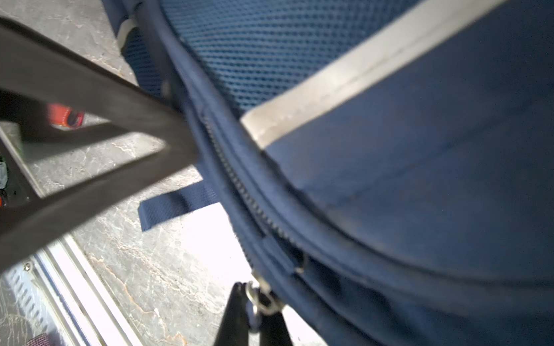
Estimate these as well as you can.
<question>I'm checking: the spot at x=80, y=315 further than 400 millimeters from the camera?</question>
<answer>No</answer>
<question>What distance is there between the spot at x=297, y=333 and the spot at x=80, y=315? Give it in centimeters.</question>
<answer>Roughly 25.7 centimeters.</answer>
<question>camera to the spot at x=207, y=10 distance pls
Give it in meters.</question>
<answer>It's 0.061 meters away.</answer>
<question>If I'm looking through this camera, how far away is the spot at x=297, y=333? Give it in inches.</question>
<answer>7.6 inches, roughly.</answer>
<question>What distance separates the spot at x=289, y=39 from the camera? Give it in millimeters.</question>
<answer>It's about 56 millimeters away.</answer>
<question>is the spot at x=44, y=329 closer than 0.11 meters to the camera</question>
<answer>No</answer>
